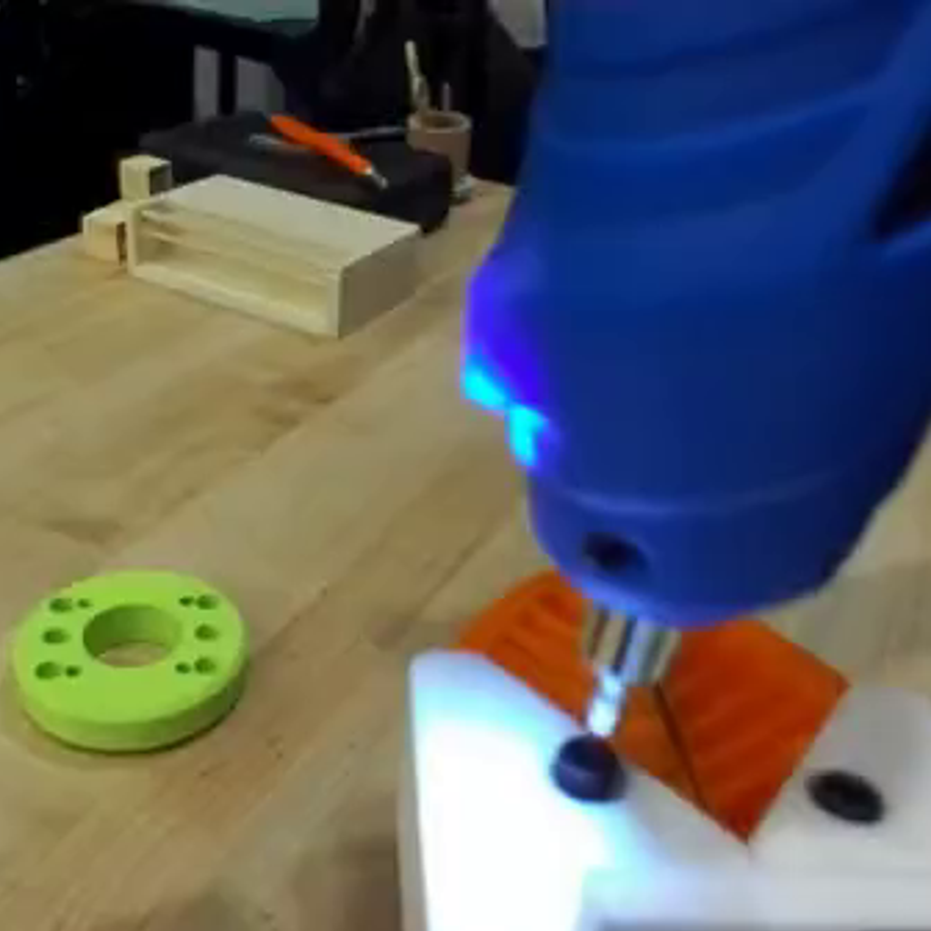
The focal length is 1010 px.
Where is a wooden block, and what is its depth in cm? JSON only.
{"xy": [300, 261], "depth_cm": 67.1}
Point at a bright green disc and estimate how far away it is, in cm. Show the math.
Location: (109, 705)
Opposite edges: (12, 660), (245, 660)
Size in pixels = 245 - 12 = 233 px
Actual size ≈ 8.5 cm
Depth = focal length × actual size / size in pixels = 1010 × 8.5 / 233 = 36.8 cm
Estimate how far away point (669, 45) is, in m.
0.072
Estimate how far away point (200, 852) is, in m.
0.333
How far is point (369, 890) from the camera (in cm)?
32.6
